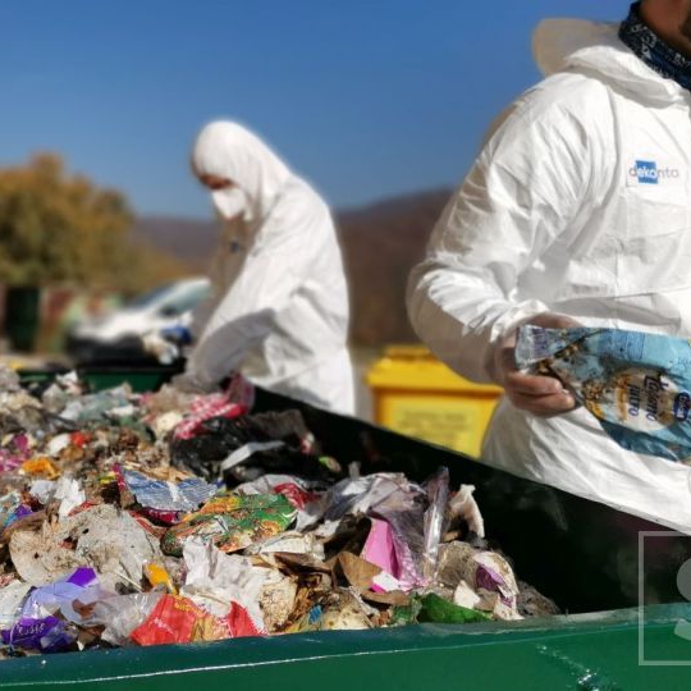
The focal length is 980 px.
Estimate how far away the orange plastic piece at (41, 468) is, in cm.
256.2
